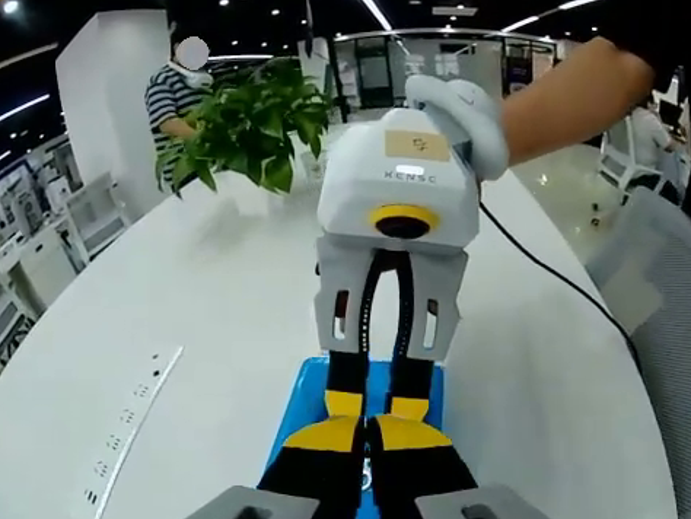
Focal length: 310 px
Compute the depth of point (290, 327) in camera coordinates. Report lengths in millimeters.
376 mm.
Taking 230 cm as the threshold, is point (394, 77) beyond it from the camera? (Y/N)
Y.
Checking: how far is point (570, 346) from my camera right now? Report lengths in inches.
10.6 in.
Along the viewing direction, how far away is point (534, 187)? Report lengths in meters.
2.644 m.
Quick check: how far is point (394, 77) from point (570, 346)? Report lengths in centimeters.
654.6 cm.
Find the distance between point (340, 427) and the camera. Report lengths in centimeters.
9.4 cm.
